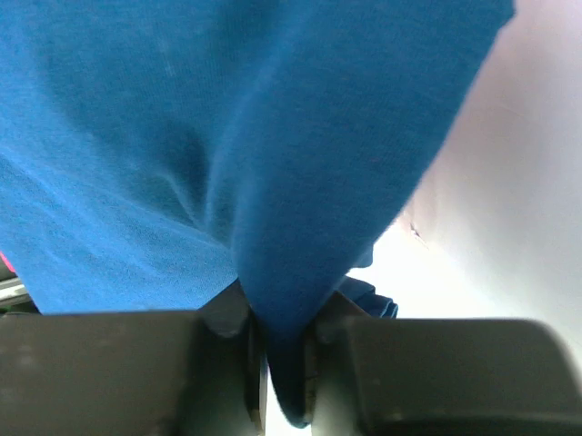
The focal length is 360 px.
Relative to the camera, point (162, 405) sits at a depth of 1.3 inches.
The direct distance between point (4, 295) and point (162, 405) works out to 14.9 inches.
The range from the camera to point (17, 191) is 6.1 inches.
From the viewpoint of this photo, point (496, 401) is 1.2 inches away.
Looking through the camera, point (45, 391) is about 1.2 inches away.
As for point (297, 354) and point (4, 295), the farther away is point (4, 295).
